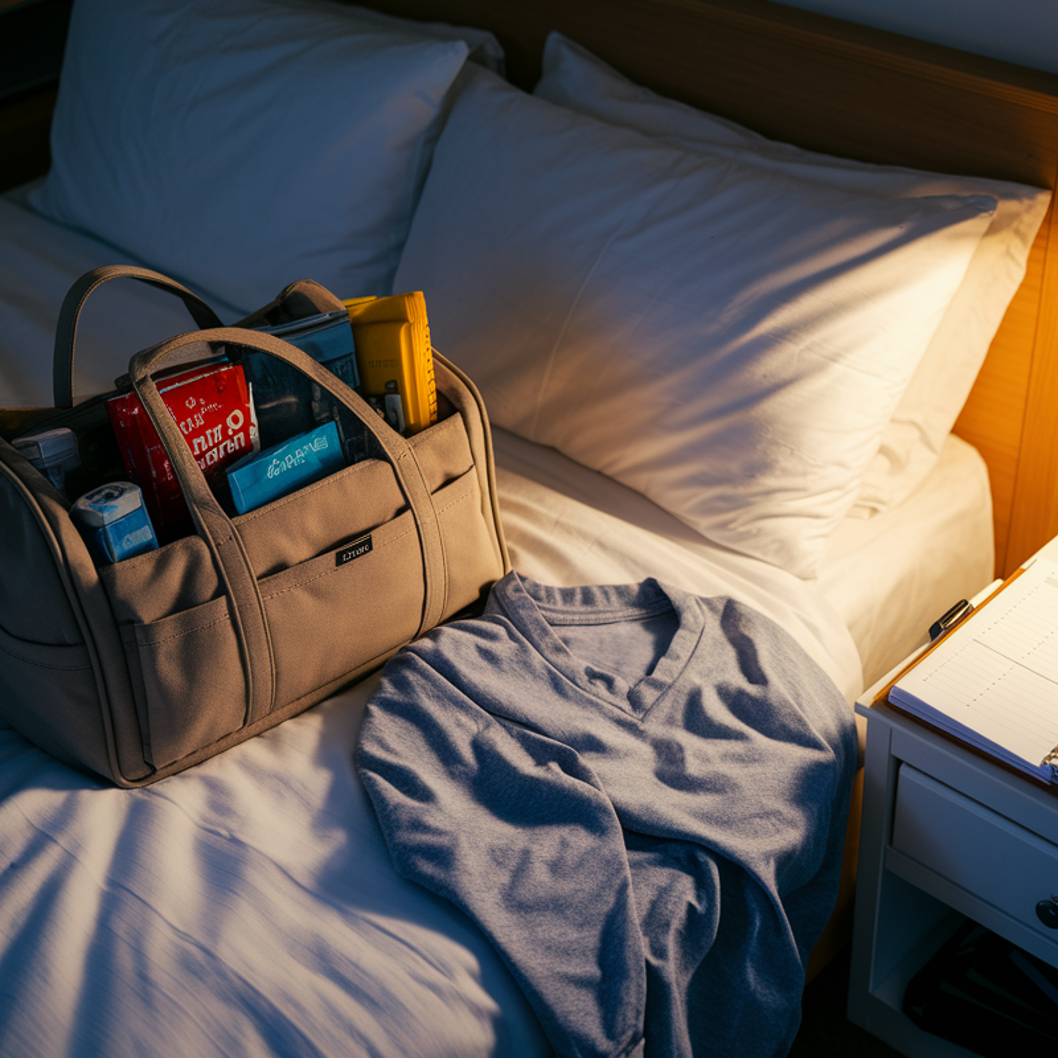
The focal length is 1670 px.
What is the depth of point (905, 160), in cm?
174.3
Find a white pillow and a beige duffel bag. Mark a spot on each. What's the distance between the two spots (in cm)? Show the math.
White pillow: pixel (680, 314), depth ≈ 164.5 cm
Beige duffel bag: pixel (203, 587), depth ≈ 134.4 cm
Difference in the image plane ≈ 47.4 cm
Depth difference = 164.5 − 134.4 = 30.1 cm
Straight-line distance = √(difference in the image plane² + depth difference²) = √(47.4² + 30.1²) = 56.1 cm
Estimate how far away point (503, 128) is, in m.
1.82
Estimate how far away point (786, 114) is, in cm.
182.3
